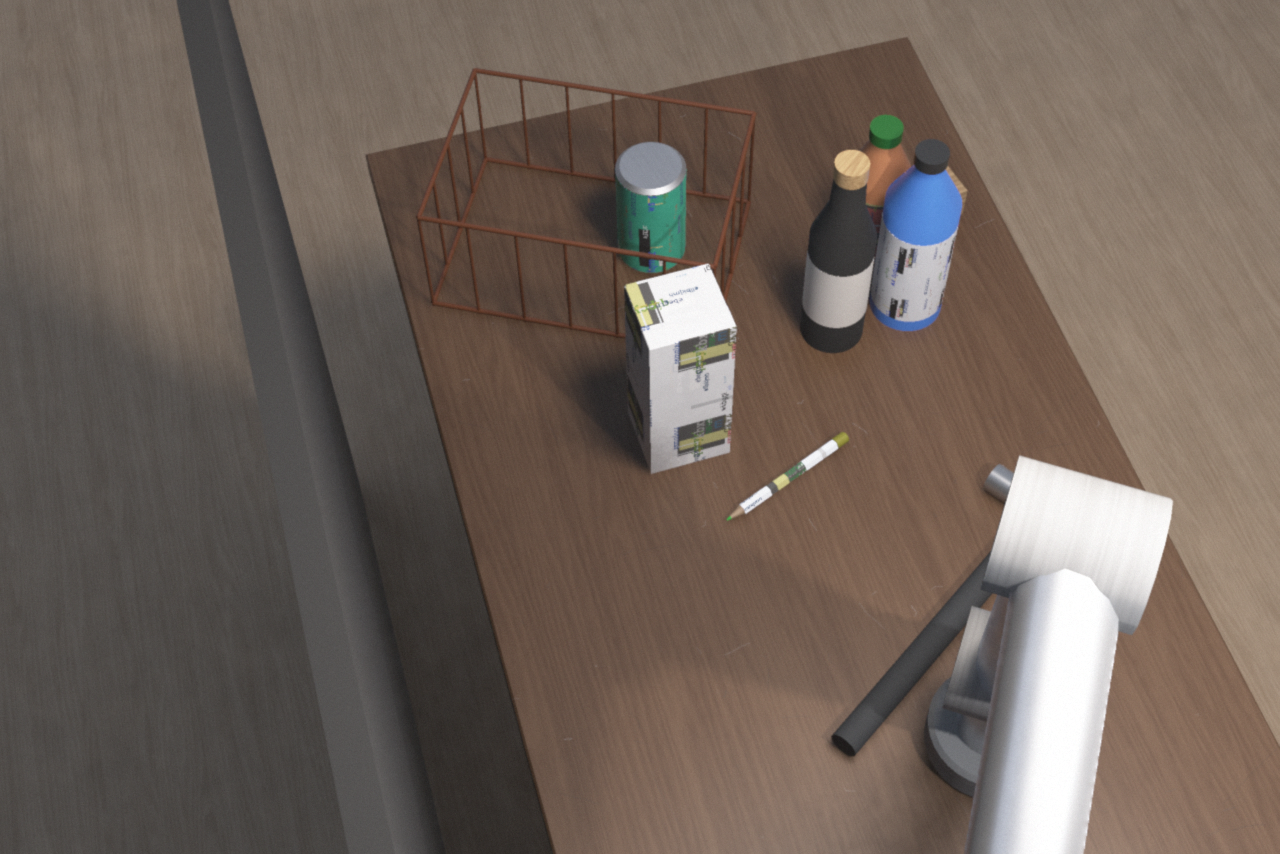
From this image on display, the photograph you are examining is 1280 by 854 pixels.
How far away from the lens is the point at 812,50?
9.006ft

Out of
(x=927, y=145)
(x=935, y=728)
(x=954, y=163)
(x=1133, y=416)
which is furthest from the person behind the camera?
(x=1133, y=416)

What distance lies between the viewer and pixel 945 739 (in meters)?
1.418

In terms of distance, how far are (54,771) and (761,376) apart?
40.25 inches

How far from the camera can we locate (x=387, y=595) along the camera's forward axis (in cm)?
222.3

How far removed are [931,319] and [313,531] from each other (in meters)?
0.915

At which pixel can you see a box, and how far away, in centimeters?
[679,367], 147.8 centimeters

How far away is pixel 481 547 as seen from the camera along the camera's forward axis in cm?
156.2

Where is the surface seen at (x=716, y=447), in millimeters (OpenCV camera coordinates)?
(69, 18, 1599)

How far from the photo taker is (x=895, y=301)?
5.433 feet

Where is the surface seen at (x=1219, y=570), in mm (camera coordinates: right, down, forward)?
(727, 180, 2229)

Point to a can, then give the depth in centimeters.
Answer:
(651,204), 164.1 centimeters

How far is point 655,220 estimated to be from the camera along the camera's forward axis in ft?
5.447

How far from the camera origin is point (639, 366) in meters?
1.512

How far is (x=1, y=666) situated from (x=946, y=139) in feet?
4.242

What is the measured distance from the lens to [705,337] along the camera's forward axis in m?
1.455

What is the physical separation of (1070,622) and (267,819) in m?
1.325

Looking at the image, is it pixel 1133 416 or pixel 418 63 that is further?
pixel 418 63
